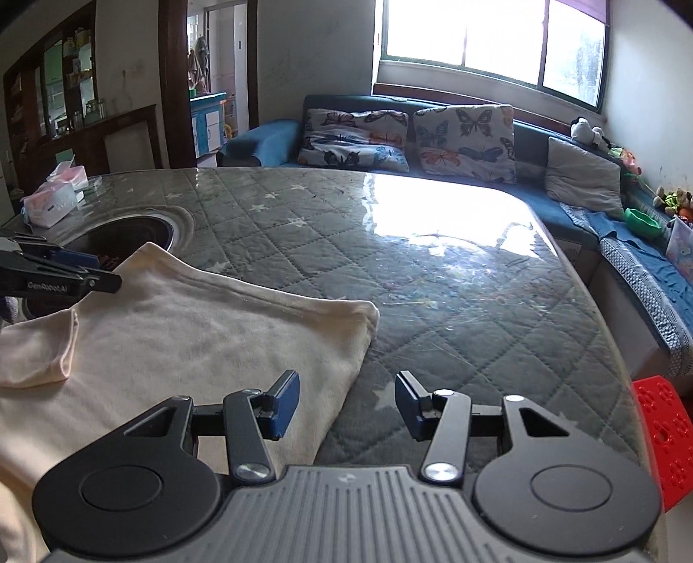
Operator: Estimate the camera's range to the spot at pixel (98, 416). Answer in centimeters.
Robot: 15.9 centimeters
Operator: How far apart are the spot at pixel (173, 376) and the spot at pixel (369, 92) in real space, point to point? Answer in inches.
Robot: 81.8 inches
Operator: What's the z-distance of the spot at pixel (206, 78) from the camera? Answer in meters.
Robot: 3.009 meters
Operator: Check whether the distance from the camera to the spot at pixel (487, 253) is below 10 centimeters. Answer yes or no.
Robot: no
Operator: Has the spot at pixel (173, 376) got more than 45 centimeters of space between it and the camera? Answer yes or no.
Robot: no
